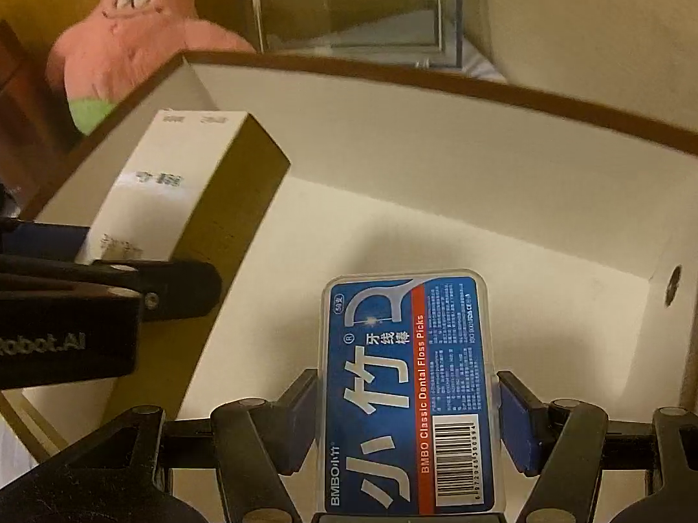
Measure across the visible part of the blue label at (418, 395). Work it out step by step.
Real size ≈ 4.3 cm
Edge pixels: (325, 400), (487, 393)
Size in the image = √((487 - 325)² + (400 - 393)²) = 162 px
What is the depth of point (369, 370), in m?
0.129
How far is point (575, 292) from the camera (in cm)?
27.8
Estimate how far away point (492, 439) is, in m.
0.118
